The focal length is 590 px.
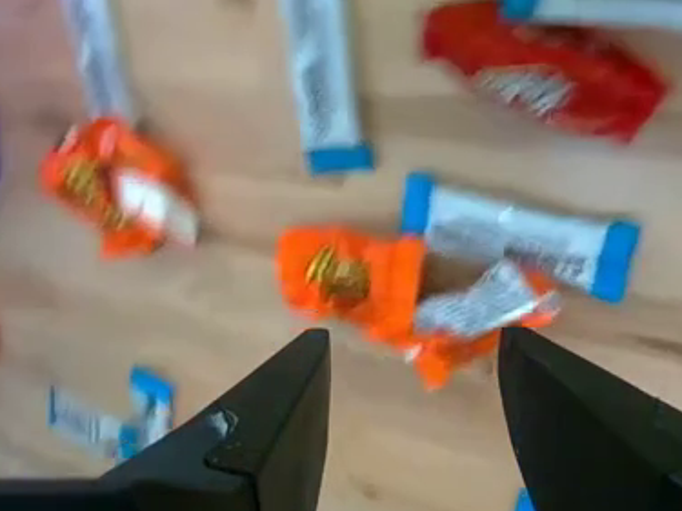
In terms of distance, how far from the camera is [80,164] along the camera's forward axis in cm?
33.3

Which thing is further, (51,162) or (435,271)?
(51,162)

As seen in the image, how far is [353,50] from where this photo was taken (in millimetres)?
249

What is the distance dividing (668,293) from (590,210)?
4.4 cm

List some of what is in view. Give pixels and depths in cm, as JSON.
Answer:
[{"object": "orange candy", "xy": [377, 290], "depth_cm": 25.9}, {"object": "blue bar", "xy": [522, 235], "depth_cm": 22.8}]

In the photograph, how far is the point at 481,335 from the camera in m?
0.243

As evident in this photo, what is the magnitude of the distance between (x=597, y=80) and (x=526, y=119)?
0.120 feet

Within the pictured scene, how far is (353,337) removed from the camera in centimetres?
30.3

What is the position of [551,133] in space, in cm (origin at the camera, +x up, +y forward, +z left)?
(4.6, 22.0, -8.0)

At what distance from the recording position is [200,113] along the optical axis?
30.2 centimetres

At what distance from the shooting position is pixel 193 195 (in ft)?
1.061

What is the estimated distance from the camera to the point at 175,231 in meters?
0.313

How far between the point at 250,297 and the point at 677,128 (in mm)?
223

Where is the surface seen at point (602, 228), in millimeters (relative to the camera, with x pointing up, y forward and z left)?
(10, 214, -97)

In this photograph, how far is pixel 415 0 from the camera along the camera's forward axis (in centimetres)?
22.9

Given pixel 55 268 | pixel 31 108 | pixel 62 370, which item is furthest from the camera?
pixel 62 370

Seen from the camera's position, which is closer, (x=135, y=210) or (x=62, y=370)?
(x=135, y=210)

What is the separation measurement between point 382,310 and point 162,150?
0.498 feet
